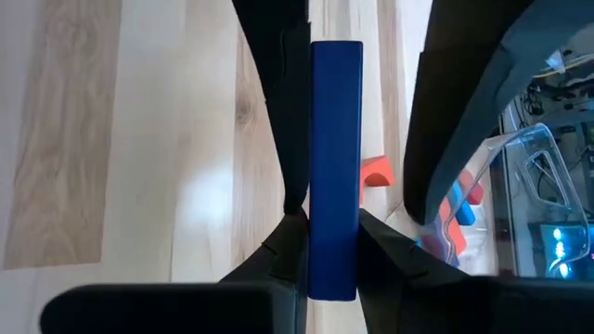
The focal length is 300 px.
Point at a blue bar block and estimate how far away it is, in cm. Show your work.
Location: (337, 56)
Opposite edges: (334, 300), (337, 41)
Size in the image = √((337 - 334)² + (300 - 41)²) = 259 px
True size ≈ 7.5 cm
Depth = focal length × true size / size in the image = 300 × 7.5 / 259 = 8.7 cm
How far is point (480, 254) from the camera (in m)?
0.41
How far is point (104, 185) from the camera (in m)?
0.20
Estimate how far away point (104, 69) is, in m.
0.21
